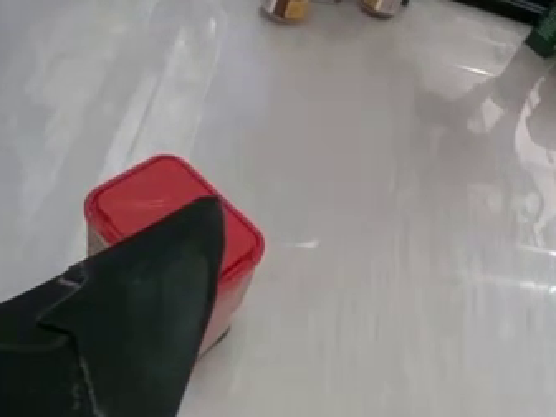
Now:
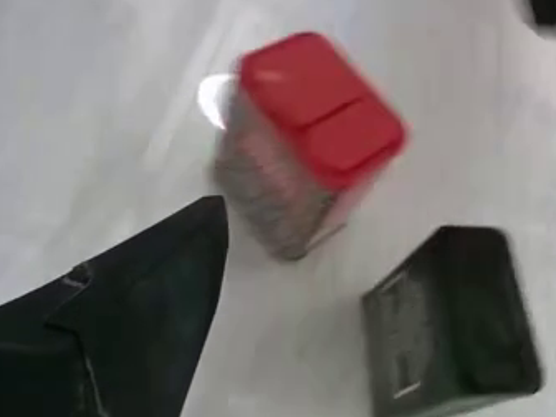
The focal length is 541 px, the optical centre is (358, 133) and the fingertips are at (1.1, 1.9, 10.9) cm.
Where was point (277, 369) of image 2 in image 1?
out of view
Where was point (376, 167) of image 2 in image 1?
[240, 276]
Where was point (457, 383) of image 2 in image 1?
out of view
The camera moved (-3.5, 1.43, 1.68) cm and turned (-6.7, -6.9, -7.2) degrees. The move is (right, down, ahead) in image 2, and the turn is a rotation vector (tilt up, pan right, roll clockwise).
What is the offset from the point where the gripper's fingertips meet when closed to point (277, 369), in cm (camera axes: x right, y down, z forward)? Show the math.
Same point in image 1: out of view, so can't triangulate
Depth by eye: about 23.0 cm
Right of the camera = (x - centre x) * depth / focal length = (277 - 358) * 23.0 / 541 = -3.4 cm
Down from the camera = (y - centre y) * depth / focal length = (369 - 133) * 23.0 / 541 = 10.0 cm
From the fingertips = (right, down, depth) - fingertips = (-3.4, 10.0, 23.0) - (1.1, 1.9, 10.9) = (-4.5, 8.1, 12.1) cm
Between the fingers? no
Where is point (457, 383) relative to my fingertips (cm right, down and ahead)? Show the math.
Same point in image 1: out of view, so can't triangulate
Depth by eye: about 17.0 cm
Right of the camera = (x - centre x) * depth / focal length = (457 - 358) * 17.0 / 541 = 3.1 cm
Down from the camera = (y - centre y) * depth / focal length = (383 - 133) * 17.0 / 541 = 7.9 cm
From the fingertips = (right, down, depth) - fingertips = (3.1, 7.9, 17.0) - (1.1, 1.9, 10.9) = (2.0, 6.0, 6.1) cm
Between the fingers? no
